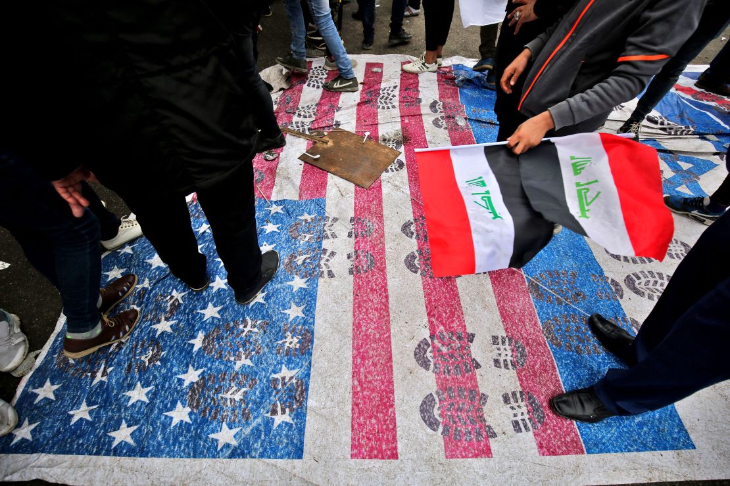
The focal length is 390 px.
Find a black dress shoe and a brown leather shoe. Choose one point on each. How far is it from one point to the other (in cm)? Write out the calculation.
Black dress shoe: pixel (581, 406), depth ≈ 116.4 cm
Brown leather shoe: pixel (104, 337), depth ≈ 131.8 cm
Gap in the image plane ≈ 152.3 cm
Depth gap = 131.8 - 116.4 = 15.4 cm
Total distance = √(gap in the image plane² + depth gap²) = √(152.3² + 15.4²) = 153.1 cm
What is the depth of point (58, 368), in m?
1.311
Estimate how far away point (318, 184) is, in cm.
184.7
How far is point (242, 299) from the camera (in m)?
1.419
